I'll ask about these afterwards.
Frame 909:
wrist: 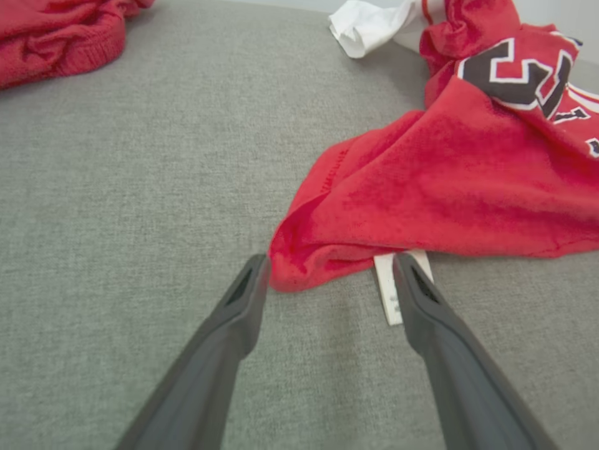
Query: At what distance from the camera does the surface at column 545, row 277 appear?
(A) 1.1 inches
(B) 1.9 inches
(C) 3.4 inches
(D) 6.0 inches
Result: D
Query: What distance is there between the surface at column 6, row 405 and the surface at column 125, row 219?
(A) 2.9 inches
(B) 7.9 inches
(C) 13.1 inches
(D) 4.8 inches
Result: A
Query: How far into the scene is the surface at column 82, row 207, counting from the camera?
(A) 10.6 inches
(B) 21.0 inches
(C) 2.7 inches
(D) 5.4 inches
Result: D
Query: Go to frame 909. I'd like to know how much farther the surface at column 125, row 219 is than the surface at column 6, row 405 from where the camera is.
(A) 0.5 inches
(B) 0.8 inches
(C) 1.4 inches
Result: C
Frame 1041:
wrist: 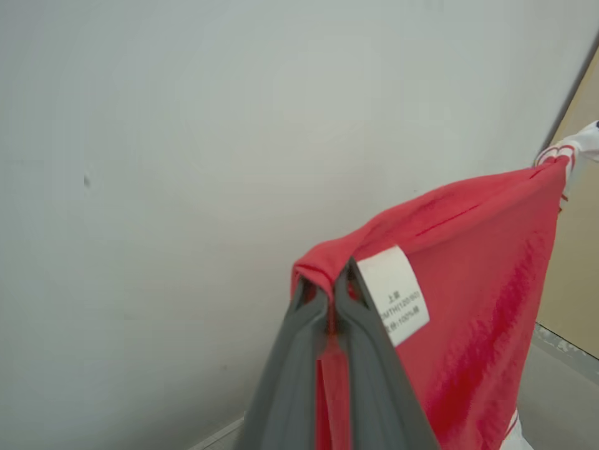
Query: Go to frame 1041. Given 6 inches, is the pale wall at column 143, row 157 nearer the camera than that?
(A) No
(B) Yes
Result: A
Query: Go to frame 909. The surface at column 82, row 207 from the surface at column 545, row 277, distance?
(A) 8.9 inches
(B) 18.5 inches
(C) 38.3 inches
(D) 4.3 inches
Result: A
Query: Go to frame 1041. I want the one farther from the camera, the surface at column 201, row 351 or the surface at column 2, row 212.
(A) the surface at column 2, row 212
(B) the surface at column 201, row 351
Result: B
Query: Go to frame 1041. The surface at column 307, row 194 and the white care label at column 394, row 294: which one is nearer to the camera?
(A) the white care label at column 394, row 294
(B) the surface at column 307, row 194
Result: A
